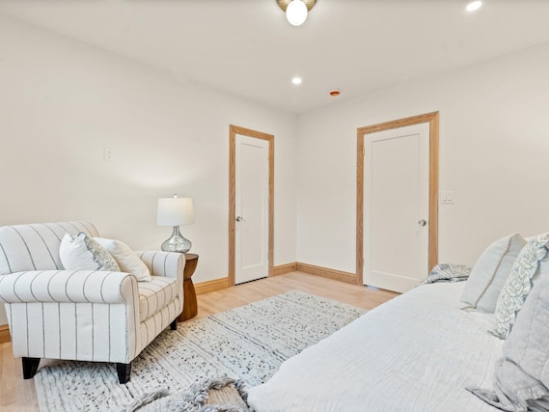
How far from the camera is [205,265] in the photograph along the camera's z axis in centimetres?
330

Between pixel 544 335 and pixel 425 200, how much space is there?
2575mm

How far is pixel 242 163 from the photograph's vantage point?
366cm

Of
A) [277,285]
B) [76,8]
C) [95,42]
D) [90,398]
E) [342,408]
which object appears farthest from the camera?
[277,285]

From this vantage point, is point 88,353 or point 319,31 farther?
point 319,31

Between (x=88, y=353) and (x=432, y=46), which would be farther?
(x=432, y=46)

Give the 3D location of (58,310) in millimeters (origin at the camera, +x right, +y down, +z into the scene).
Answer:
(-1226, 595, 1619)

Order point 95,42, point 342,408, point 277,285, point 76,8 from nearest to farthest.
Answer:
1. point 342,408
2. point 76,8
3. point 95,42
4. point 277,285

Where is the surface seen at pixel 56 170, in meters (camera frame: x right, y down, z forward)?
(-1.79, -0.29, 2.35)

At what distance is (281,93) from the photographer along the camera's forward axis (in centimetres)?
349

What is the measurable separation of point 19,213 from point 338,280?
11.1 feet

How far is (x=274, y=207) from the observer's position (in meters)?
4.05

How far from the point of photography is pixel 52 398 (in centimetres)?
150

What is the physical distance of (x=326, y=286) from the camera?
3.49 meters

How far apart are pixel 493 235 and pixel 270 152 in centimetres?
280

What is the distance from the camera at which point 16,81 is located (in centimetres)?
220

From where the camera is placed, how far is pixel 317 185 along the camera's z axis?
406 cm

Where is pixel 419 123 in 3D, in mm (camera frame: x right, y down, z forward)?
(1645, -927, 3027)

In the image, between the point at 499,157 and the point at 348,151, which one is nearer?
the point at 499,157

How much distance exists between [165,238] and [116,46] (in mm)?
1864

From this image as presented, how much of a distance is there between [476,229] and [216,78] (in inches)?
125

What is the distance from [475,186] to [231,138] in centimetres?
278

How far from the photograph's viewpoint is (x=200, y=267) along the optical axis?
3.24 metres
